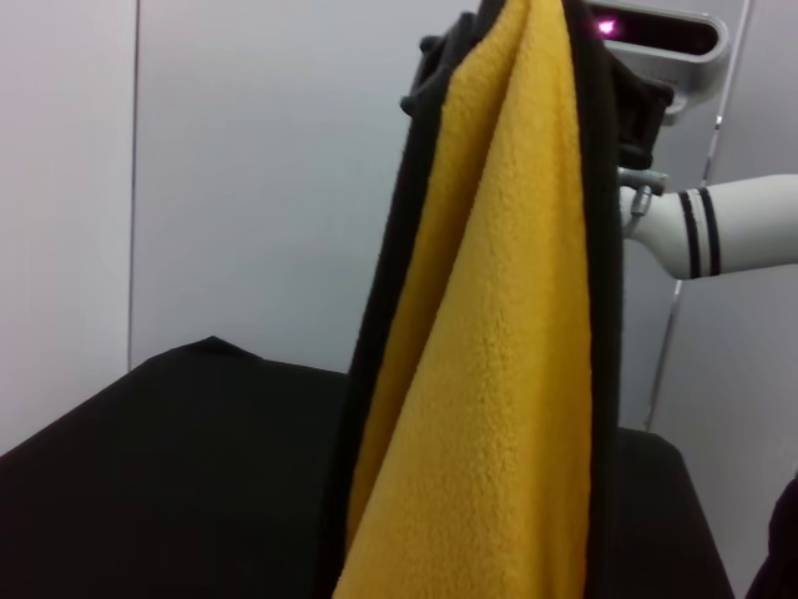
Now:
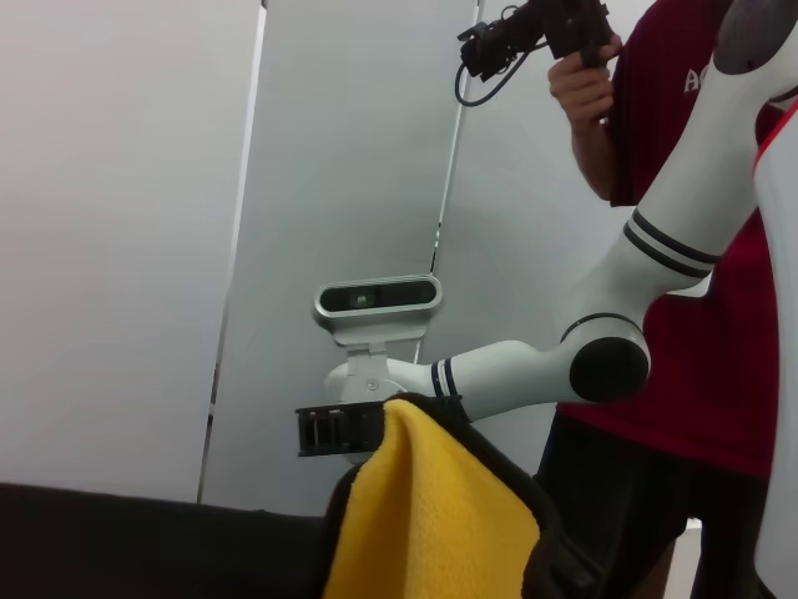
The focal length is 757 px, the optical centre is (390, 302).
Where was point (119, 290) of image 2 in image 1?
[384, 165]
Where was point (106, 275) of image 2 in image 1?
[373, 149]
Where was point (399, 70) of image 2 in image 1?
out of view
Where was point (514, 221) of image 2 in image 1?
out of view
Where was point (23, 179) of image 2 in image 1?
[297, 49]
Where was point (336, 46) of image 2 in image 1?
out of view
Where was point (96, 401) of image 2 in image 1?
[362, 277]
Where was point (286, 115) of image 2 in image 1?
out of view
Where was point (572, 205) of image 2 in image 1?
out of view
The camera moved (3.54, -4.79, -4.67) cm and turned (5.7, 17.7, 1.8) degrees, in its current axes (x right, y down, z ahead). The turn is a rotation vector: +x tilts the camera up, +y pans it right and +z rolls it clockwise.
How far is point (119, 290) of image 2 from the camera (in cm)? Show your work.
In image 1: (384, 165)
Lens distortion: small
With the camera's turn undone = (384, 165) rotated by (-5.7, -17.7, -1.8) degrees = (140, 241)
Parallax in y = 241 - 290 = -49 px
Pixels from centre = 241 - 302 = -61 px
Depth = (focal length * move down - pixels from centre * move ahead) / parallax = (757 * (-4.79) - (-61) * (-4.67)) / (-49) = (-3626.03 - 284.87) / (-49) = -3910.9 / (-49) = 79.8 cm
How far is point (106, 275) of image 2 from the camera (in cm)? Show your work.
In image 1: (373, 149)
Lens distortion: small
With the camera's turn undone = (373, 149) rotated by (-5.7, -17.7, -1.8) degrees = (128, 225)
Parallax in y = 225 - 275 = -50 px
Pixels from centre = 225 - 302 = -77 px
Depth = (focal length * move down - pixels from centre * move ahead) / parallax = (757 * (-4.79) - (-77) * (-4.67)) / (-50) = (-3626.03 - 359.59) / (-50) = -3985.62 / (-50) = 79.7 cm
